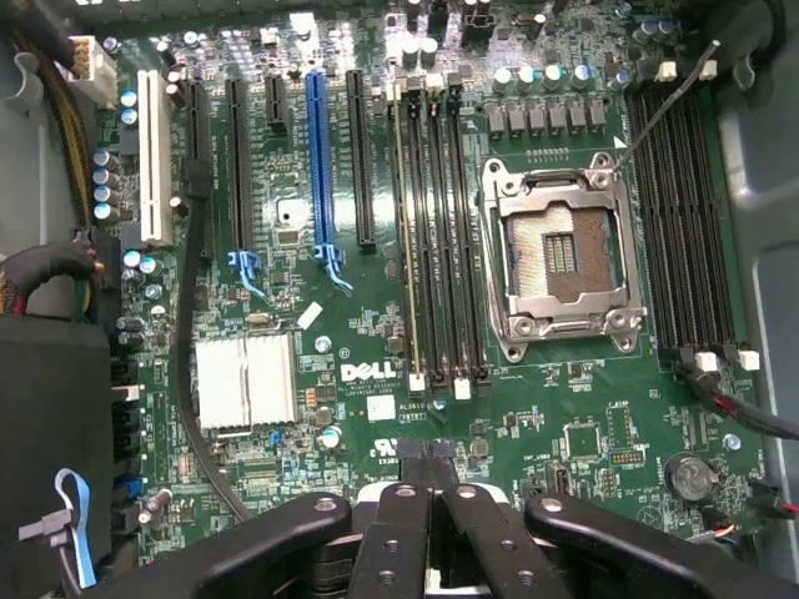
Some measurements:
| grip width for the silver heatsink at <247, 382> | 4.5 cm |
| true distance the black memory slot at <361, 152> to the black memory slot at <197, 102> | 8.6 cm |
